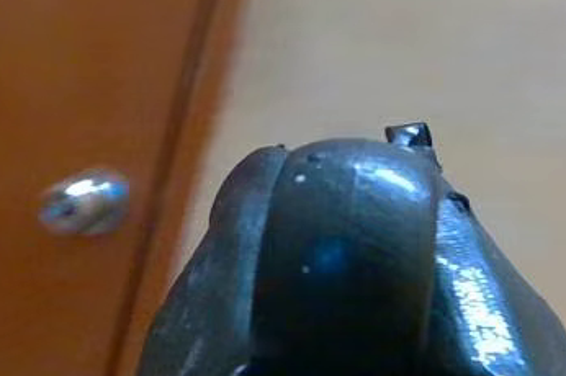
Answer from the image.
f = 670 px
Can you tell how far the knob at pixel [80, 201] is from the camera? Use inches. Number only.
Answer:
23.2
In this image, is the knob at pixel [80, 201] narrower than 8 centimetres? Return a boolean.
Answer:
true
